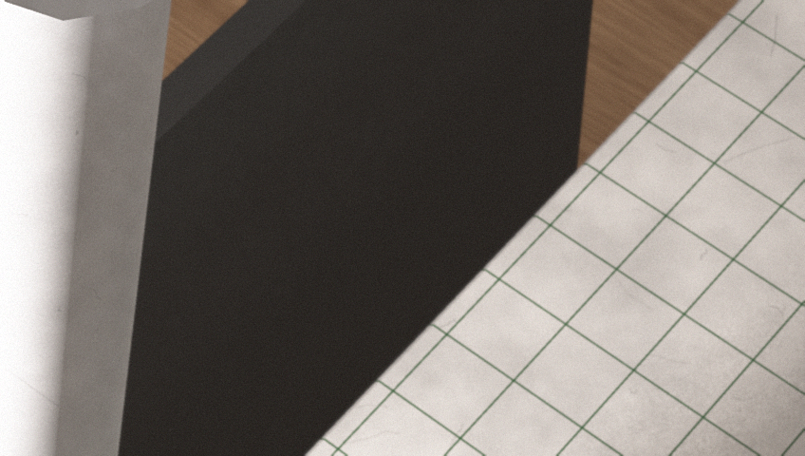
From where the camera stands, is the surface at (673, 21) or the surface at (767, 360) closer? the surface at (767, 360)
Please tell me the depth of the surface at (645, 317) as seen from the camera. 4.4ft
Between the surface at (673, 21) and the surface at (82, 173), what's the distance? 6.5ft
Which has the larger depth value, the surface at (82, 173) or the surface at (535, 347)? the surface at (535, 347)
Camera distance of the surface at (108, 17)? 2.1ft
